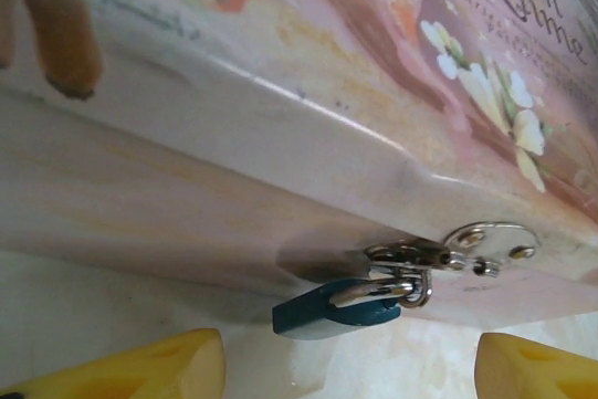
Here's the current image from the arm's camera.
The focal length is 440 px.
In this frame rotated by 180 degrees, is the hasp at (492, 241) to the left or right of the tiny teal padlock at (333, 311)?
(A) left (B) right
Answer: (A)
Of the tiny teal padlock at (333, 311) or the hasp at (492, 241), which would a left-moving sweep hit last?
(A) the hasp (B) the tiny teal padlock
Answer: (B)
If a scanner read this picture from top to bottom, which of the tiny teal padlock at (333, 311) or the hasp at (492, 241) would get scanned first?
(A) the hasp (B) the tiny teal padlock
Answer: (A)
